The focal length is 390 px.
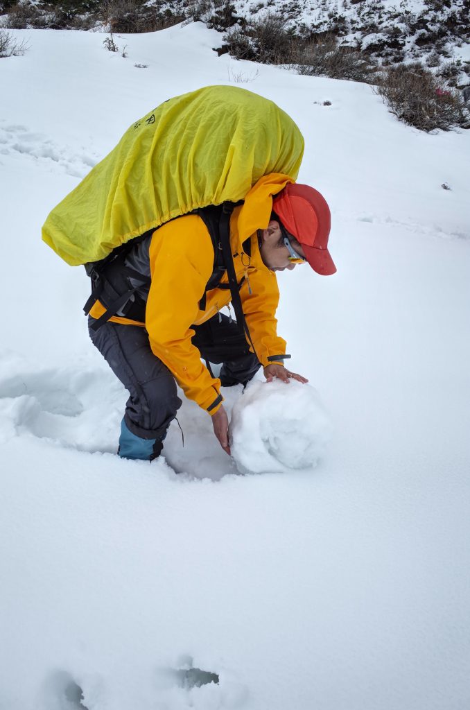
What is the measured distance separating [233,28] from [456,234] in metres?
7.07

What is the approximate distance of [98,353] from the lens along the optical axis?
1.79 m

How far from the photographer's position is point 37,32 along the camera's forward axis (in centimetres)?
582

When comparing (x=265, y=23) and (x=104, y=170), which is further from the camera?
(x=265, y=23)

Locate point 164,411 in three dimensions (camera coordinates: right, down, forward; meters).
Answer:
(-0.24, 0.20, 1.37)

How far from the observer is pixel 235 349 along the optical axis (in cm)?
178

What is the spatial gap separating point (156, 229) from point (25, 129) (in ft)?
10.3

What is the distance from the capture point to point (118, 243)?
118cm

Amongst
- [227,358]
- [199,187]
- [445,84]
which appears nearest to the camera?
[199,187]

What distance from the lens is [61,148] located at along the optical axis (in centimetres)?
333

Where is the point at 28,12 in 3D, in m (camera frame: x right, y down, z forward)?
(-4.40, -7.28, 8.37)

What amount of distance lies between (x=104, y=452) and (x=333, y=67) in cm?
812

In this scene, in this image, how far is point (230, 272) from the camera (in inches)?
47.9

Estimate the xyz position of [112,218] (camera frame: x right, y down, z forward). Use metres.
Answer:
(-0.35, -0.39, 1.12)

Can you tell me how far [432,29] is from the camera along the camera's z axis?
791 centimetres

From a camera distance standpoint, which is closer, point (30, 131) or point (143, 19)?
point (30, 131)

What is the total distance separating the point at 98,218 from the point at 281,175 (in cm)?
57

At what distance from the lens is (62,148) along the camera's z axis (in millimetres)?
3346

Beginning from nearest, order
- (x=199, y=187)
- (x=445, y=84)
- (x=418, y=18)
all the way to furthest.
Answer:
(x=199, y=187) → (x=445, y=84) → (x=418, y=18)

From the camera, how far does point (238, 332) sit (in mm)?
1771

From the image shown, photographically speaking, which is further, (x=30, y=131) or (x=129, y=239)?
(x=30, y=131)

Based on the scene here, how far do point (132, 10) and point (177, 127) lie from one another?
1021 cm

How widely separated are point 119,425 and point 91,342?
0.48m
